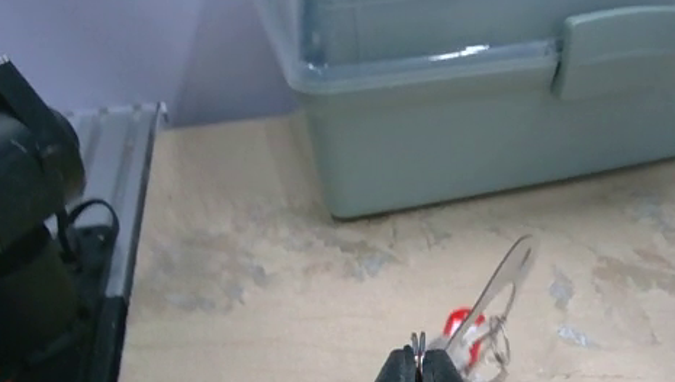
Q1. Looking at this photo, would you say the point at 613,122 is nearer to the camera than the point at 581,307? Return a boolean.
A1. False

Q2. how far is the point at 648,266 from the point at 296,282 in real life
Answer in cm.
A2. 22.6 cm

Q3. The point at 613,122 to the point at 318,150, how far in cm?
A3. 21.3 cm

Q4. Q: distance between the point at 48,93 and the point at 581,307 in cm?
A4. 49.3 cm

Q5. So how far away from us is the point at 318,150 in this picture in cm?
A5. 41.1 cm

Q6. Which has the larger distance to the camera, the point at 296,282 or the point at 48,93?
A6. The point at 48,93

